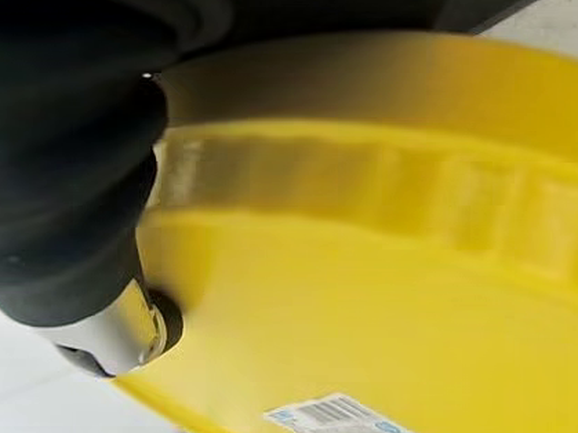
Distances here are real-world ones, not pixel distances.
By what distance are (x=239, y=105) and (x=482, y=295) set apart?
0.188 ft

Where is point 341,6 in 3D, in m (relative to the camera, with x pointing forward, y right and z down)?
(0.077, 0.008, -0.034)

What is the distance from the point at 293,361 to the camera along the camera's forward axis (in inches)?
4.99

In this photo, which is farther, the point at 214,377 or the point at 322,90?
the point at 214,377

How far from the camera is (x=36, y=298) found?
0.062 m

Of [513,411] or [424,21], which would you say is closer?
[424,21]

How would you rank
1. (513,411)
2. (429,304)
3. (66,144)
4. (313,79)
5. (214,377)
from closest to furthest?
(66,144)
(313,79)
(429,304)
(513,411)
(214,377)

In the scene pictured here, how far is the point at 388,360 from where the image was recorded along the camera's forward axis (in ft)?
0.361

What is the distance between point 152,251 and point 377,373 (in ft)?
0.217

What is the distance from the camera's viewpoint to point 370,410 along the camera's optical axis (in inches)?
5.29

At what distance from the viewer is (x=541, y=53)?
2.68 inches

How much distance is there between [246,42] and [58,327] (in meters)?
0.061

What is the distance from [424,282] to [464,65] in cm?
4.0

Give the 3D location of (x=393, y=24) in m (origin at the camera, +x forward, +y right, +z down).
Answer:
(0.081, 0.018, -0.033)

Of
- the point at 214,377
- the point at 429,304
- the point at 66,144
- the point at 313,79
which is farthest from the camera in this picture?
the point at 214,377

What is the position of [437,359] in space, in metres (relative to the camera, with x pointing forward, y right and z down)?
(0.104, 0.034, 0.033)

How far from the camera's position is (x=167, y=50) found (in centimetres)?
5.6

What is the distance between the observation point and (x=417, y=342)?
10.2 centimetres

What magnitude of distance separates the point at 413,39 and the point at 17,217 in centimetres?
6.2

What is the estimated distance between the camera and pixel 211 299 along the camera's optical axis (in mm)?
114

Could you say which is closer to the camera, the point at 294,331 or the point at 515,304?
the point at 515,304

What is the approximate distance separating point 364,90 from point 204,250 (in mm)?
48

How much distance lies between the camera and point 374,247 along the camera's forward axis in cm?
6.2
